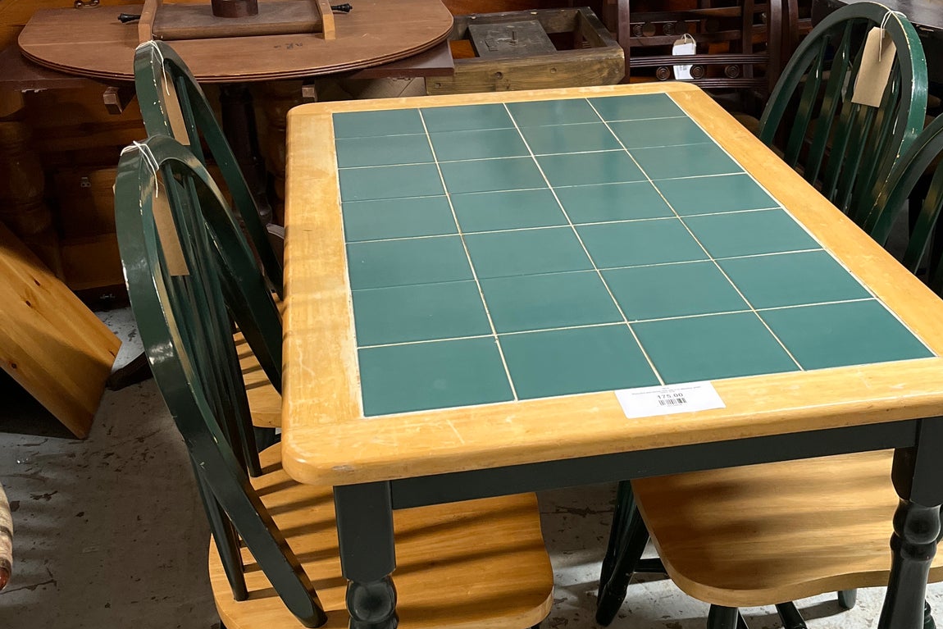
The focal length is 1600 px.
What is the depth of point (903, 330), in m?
1.75
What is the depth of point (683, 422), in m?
1.59
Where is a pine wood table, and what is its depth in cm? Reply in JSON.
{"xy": [585, 331], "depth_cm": 174.1}
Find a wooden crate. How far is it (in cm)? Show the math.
Location: (531, 52)
Edge pixels: (427, 80), (618, 46)
Apparent size = sqrt((618 - 427)**2 + (80 - 46)**2) = 194 px
Real size ~ 37.9 cm
Distance from the camera = focal length * real size / apparent size = 1600 * 37.9 / 194 = 312.6 cm
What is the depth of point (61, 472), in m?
2.93
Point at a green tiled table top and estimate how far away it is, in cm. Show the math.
Location: (580, 256)
Edge pixels: (343, 222), (931, 355)
Apparent size = sqrt((931 - 343)**2 + (355 - 222)**2) = 603 px
Real size ~ 71.8 cm
Distance from the camera = focal length * real size / apparent size = 1600 * 71.8 / 603 = 190.5 cm
